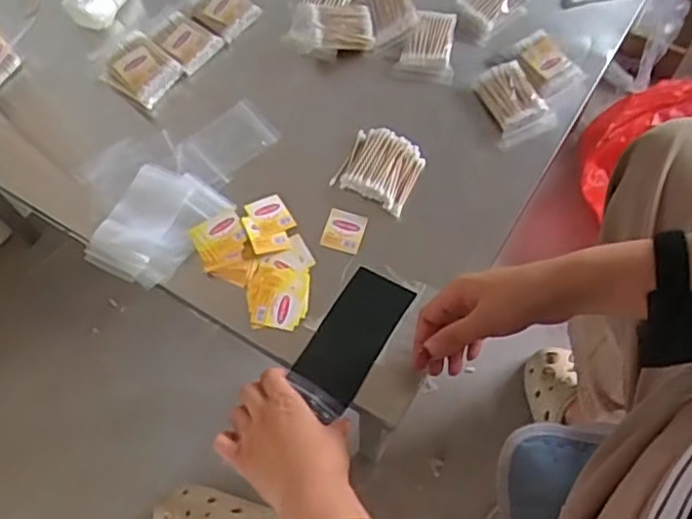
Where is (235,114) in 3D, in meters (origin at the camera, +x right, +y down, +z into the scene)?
(-0.118, -0.156, 0.731)

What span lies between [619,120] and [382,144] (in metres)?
0.588

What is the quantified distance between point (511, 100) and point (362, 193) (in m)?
0.185

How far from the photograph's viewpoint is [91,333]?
1.102 metres

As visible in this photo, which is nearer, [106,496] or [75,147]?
[75,147]

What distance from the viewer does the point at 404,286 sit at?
0.661 meters

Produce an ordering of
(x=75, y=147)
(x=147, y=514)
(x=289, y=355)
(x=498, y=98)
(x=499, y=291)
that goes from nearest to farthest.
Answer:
1. (x=499, y=291)
2. (x=289, y=355)
3. (x=498, y=98)
4. (x=75, y=147)
5. (x=147, y=514)

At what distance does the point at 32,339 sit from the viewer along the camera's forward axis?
43.40 inches

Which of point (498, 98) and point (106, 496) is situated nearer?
point (498, 98)

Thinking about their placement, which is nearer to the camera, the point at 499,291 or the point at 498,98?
the point at 499,291

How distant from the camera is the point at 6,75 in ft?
2.517

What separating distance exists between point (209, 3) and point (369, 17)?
0.625ft

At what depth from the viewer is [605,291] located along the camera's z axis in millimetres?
493

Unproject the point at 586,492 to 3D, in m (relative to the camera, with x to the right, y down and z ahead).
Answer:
(0.173, 0.168, 0.490)

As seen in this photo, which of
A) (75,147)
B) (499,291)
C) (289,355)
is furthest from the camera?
(75,147)

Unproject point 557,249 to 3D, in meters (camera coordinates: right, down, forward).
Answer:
(0.357, -0.017, 1.149)

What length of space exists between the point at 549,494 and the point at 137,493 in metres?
0.685

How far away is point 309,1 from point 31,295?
688 mm

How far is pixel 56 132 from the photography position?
85.6cm

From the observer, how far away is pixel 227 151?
0.724 metres

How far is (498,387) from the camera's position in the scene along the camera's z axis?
1.019 meters

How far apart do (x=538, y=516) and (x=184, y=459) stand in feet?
2.031

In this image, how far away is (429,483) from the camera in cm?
100.1
